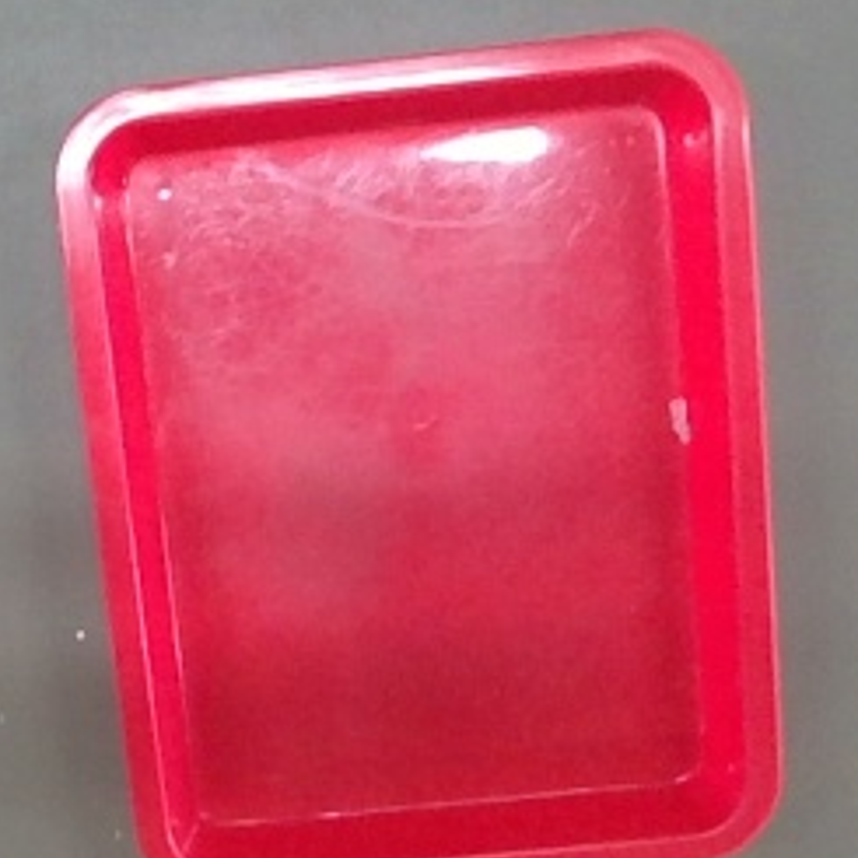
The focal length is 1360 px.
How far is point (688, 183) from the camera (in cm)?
52.9
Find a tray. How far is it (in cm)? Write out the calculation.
Position in the image: (414, 467)
Endpoints: (96, 505), (769, 437)
Apparent size = √((769 - 96)² + (505 - 437)²) = 676 px
Actual size ≈ 26.5 cm
Distance = focal length × actual size / apparent size = 1360 × 26.5 / 676 = 53.3 cm
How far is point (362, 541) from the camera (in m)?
0.564
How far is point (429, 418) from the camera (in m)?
0.556
